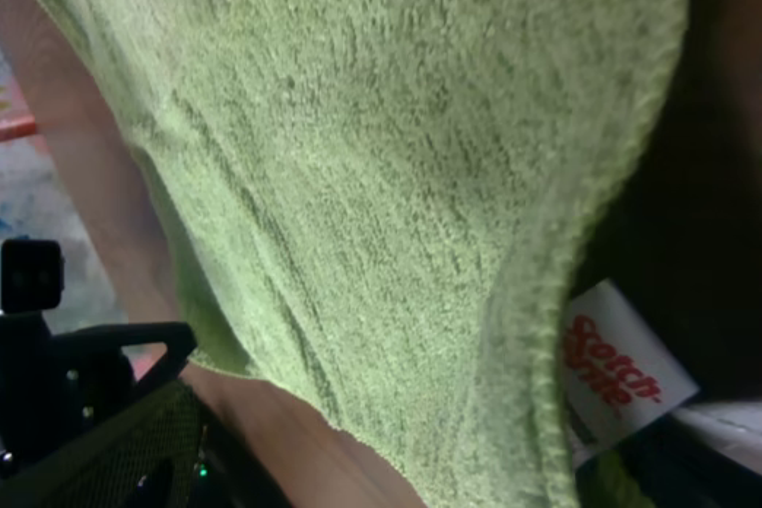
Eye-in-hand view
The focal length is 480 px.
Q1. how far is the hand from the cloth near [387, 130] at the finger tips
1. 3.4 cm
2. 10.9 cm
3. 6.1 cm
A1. 3

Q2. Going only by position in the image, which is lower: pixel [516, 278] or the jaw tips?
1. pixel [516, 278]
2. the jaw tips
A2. 2

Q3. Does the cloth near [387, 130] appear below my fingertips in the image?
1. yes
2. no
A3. 2

